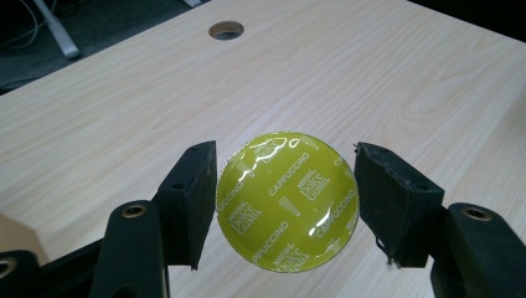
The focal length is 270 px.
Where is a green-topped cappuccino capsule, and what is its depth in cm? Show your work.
Position in the image: (287, 189)
Edge pixels: (217, 201), (357, 201)
Size in the image = 357 - 217 = 140 px
Actual size ≈ 4.5 cm
Distance from the camera = focal length * actual size / size in the image = 270 * 4.5 / 140 = 8.7 cm
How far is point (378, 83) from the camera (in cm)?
30.7
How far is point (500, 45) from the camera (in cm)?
34.7
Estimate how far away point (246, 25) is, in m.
0.386
